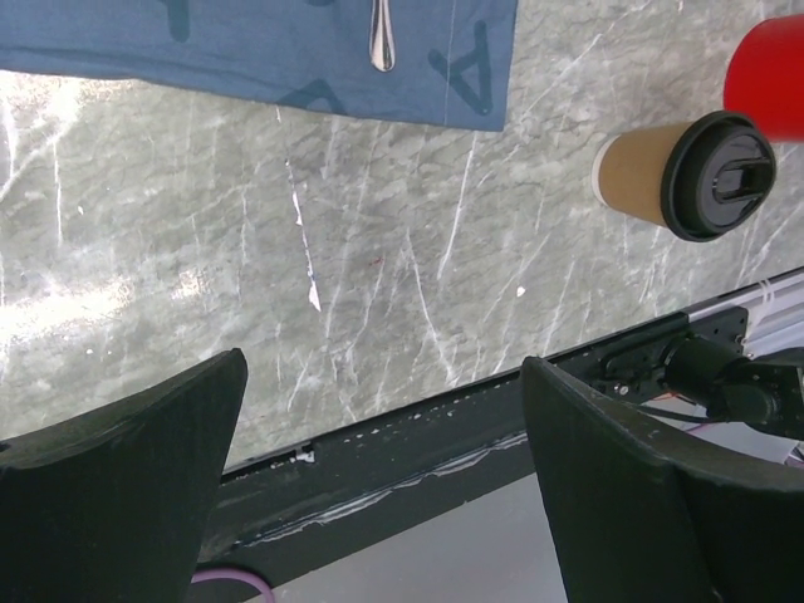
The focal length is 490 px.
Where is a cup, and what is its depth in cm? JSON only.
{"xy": [694, 179], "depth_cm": 32.1}
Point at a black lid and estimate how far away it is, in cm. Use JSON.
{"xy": [719, 179], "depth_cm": 32.6}
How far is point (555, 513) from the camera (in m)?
0.114
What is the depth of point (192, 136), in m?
0.296
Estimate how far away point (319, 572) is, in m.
0.434
